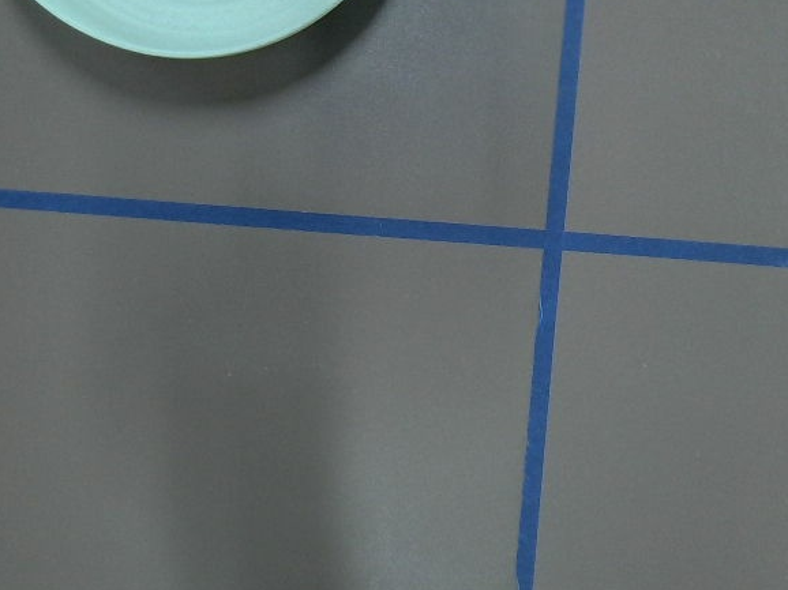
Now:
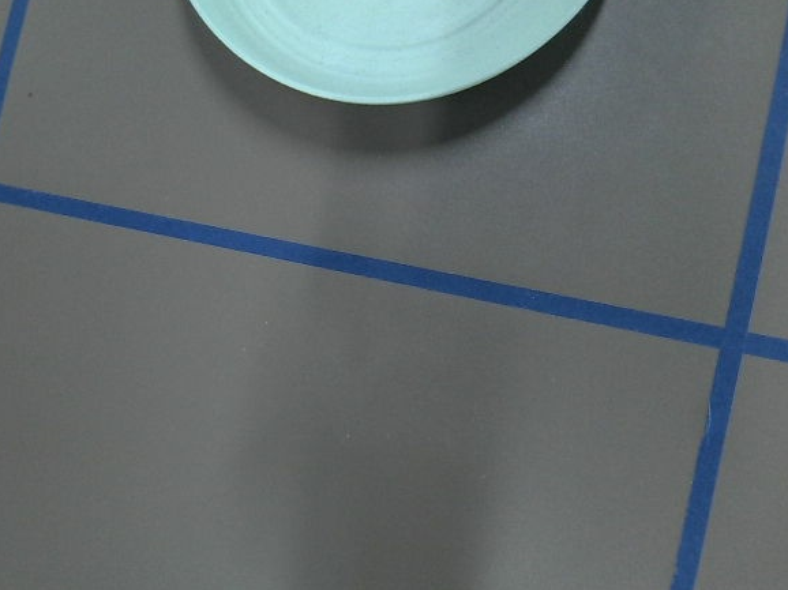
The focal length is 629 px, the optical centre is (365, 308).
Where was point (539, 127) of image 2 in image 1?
[366, 66]
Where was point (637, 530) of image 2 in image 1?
[492, 416]
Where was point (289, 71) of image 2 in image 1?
[119, 32]
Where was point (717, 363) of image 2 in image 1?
[542, 261]
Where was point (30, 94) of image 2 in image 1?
out of view
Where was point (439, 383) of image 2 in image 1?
[306, 314]
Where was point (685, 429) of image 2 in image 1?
[522, 323]
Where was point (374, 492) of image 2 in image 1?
[260, 421]
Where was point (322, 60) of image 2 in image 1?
[151, 19]
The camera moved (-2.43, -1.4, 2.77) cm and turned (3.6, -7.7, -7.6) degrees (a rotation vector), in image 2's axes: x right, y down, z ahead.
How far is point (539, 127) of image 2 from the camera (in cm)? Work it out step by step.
In image 1: (366, 66)
Lens distortion: small
Corrected for the turn = (366, 66) rotated by (-3.6, 7.7, 7.6) degrees = (479, 115)
Shift in x = 479 - 539 = -60 px
Pixels from centre = 479 - 365 = 114 px
Depth = (focal length × move right - pixels from centre × move ahead) / shift = (629 × (-2.43) - 114 × 2.77) / (-60) = (-1528.47 - 315.78) / (-60) = -1844.25 / (-60) = 30.7 cm
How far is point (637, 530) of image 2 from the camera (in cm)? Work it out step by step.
In image 1: (492, 416)
Lens distortion: small
Corrected for the turn = (492, 416) rotated by (-3.6, 7.7, 7.6) degrees = (566, 484)
Shift in x = 566 - 637 = -71 px
Pixels from centre = 566 - 365 = 201 px
Depth = (focal length × move right - pixels from centre × move ahead) / shift = (629 × (-2.43) - 201 × 2.77) / (-71) = (-1528.47 - 556.77) / (-71) = -2085.24 / (-71) = 29.4 cm
